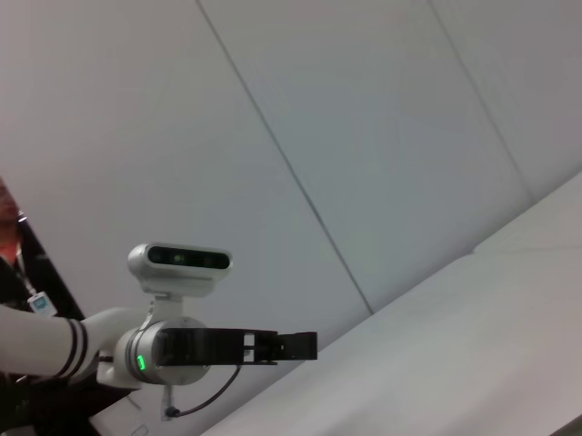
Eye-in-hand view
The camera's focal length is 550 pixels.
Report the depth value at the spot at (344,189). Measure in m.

1.004 m, roughly.

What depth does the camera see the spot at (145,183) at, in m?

The spot at (145,183) sits about 0.918 m away.

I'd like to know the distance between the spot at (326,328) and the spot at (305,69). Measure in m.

My estimate is 0.465 m.

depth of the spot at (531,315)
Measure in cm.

62.4 cm from the camera.

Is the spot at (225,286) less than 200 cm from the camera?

yes

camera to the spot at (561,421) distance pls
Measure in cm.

Looks like 42.2 cm.

